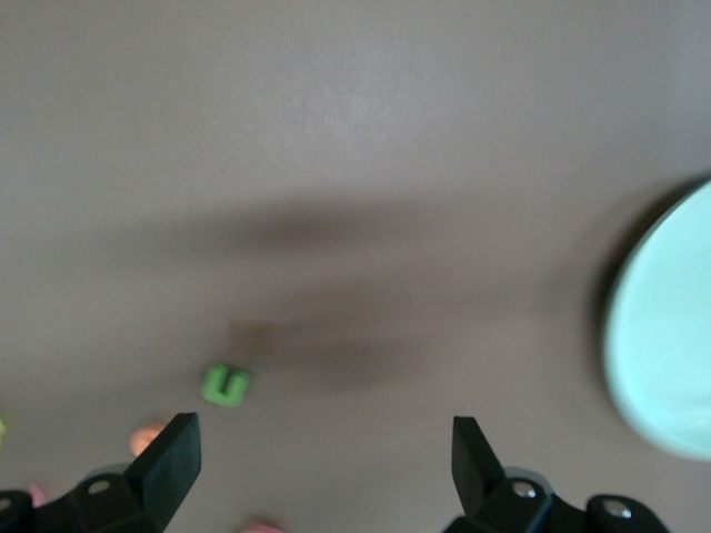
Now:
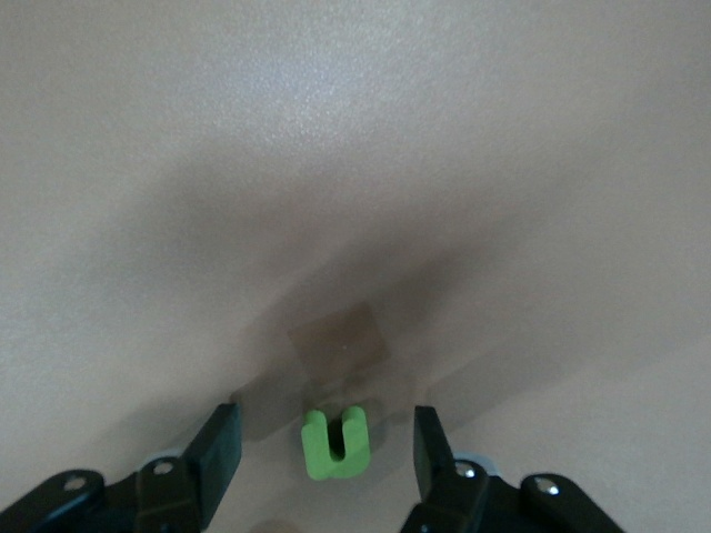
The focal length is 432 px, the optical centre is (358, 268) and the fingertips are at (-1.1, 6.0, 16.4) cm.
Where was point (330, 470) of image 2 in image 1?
[216, 398]
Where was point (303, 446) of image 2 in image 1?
[205, 380]
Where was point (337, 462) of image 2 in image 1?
[223, 396]
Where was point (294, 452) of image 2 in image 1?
[197, 379]
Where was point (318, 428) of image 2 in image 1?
[216, 372]
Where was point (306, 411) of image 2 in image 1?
[213, 361]
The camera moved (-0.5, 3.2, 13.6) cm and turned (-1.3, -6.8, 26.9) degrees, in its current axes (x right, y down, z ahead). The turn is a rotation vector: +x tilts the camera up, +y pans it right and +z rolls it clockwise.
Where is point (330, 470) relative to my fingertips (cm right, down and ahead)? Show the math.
In image 1: (216, 398)
Lens distortion: small
Corrected for the turn = (216, 398) rotated by (1.3, 6.8, -26.9) degrees = (339, 422)
Parallax in y = 422 - 470 = -48 px
Pixels from centre = 422 - 268 = 154 px
Depth = (focal length · move down - pixels from centre · move ahead) / parallax = (432 · 3.2 - 154 · 13.6) / (-48) = (1382.4 - 2094.4) / (-48) = -712 / (-48) = 14.8 cm
Right of the camera = (x - centre x) · depth / focal length = (330 - 358) · 14.8 / 432 = -1.0 cm
Down from the camera = (y - centre y) · depth / focal length = (470 - 268) · 14.8 / 432 = 6.9 cm
Offset = (right, down, depth) - fingertips = (-1.0, 6.9, 14.8) - (-1.1, 6.0, 16.4) = (0.1, 0.9, -1.6) cm
Between the fingers? yes
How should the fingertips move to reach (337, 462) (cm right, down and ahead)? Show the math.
In image 1: (223, 396)
Lens distortion: small
Corrected for the turn = (223, 396) rotated by (1.3, 6.8, -26.9) degrees = (344, 417)
Parallax in y = 417 - 462 = -45 px
Pixels from centre = 417 - 268 = 149 px
Depth = (focal length · move down - pixels from centre · move ahead) / parallax = (432 · 3.2 - 149 · 13.6) / (-45) = (1382.4 - 2026.4) / (-45) = -644 / (-45) = 14.3 cm
Right of the camera = (x - centre x) · depth / focal length = (337 - 358) · 14.3 / 432 = -0.7 cm
Down from the camera = (y - centre y) · depth / focal length = (462 - 268) · 14.3 / 432 = 6.4 cm
Offset = (right, down, depth) - fingertips = (-0.7, 6.4, 14.3) - (-1.1, 6.0, 16.4) = (0.4, 0.4, -2.1) cm
Between the fingers? yes
